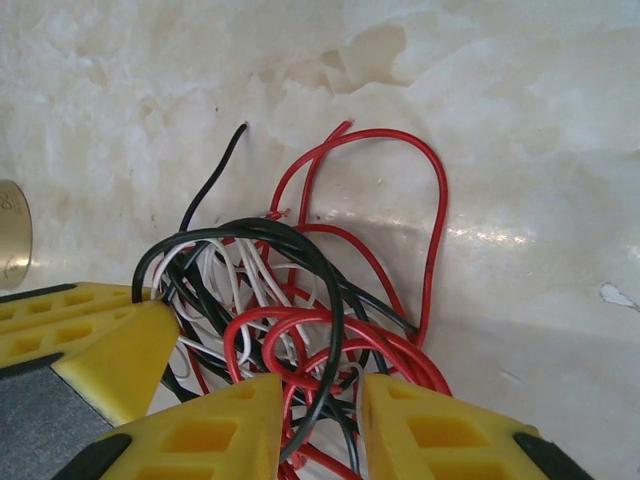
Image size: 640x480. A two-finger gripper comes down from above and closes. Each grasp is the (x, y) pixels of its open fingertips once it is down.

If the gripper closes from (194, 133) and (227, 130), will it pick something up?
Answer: No

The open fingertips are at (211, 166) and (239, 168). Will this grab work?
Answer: Yes

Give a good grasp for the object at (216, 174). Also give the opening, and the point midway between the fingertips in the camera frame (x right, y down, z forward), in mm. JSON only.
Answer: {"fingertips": [[200, 166], [249, 176]], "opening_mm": 36, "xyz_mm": [-50, -38, 204]}

